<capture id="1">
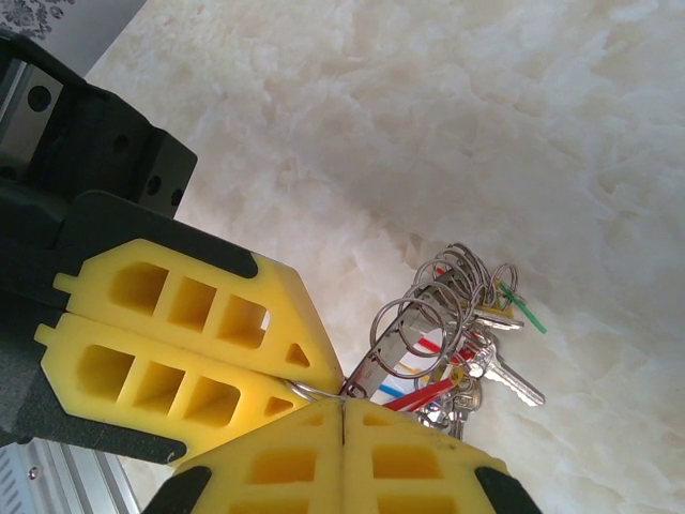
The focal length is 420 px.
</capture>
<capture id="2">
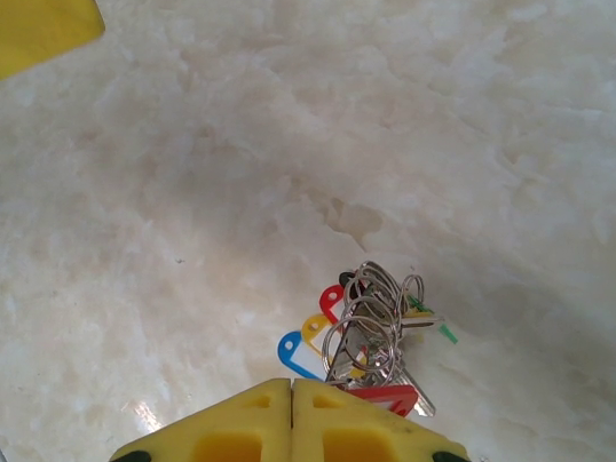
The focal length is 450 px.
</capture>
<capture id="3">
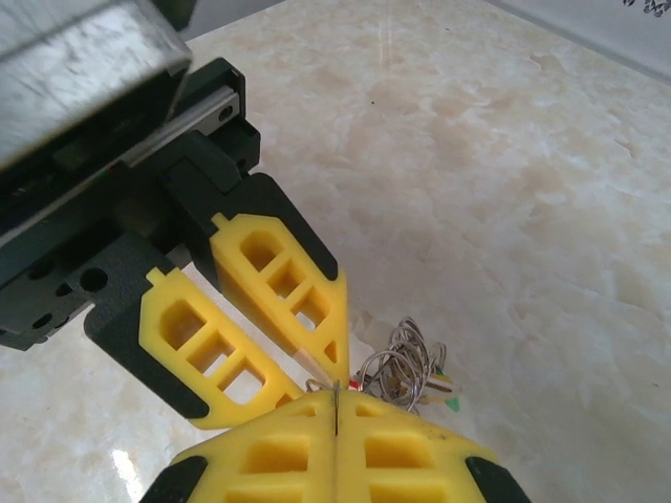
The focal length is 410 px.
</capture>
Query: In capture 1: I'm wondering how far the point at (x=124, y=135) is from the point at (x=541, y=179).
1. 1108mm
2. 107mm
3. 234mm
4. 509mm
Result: 3
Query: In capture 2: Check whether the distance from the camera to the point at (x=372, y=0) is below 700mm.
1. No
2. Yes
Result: 2
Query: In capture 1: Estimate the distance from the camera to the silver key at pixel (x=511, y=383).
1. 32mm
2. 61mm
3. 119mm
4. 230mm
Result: 4
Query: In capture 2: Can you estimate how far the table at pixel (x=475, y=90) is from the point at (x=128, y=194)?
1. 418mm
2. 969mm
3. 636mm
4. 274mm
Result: 4
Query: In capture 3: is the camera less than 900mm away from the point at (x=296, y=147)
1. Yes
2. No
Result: 1
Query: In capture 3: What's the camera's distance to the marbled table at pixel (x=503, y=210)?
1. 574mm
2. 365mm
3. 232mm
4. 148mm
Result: 2
